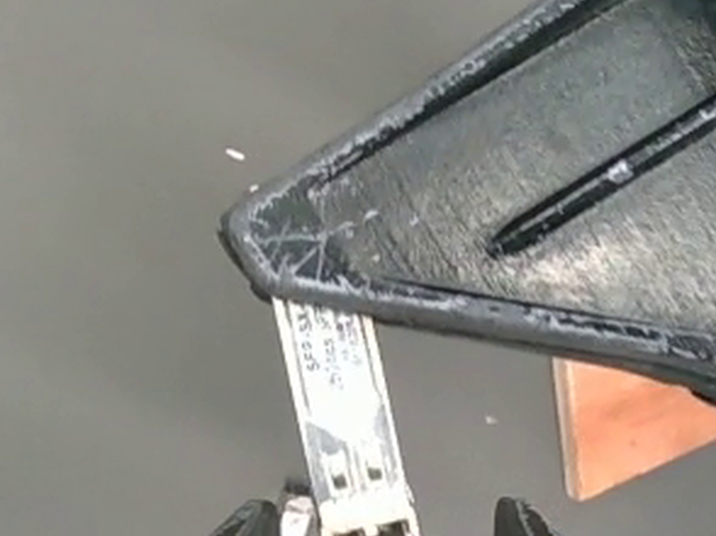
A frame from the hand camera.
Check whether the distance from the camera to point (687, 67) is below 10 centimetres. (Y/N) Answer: N.
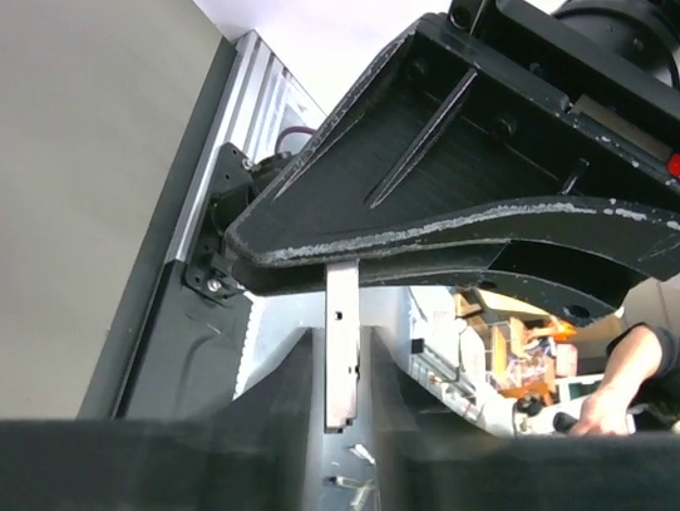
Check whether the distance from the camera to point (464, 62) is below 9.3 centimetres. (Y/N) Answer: N.
